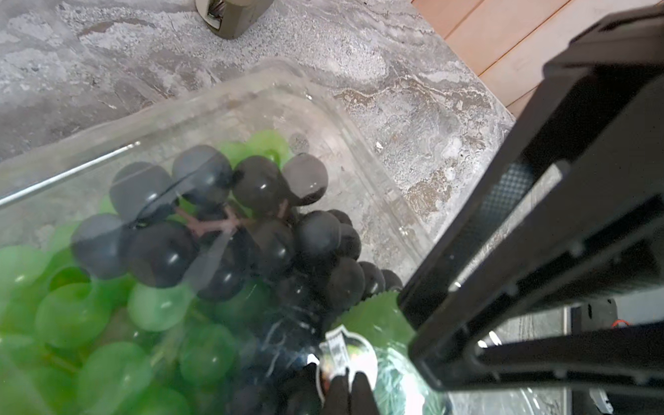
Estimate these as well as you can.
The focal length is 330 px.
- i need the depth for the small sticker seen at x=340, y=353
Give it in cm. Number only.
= 9.7
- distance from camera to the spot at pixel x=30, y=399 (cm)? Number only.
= 9.1
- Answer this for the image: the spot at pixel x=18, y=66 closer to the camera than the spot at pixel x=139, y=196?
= No.
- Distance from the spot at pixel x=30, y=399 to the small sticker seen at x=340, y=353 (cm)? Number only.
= 8.0
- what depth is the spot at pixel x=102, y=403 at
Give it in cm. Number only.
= 9.5
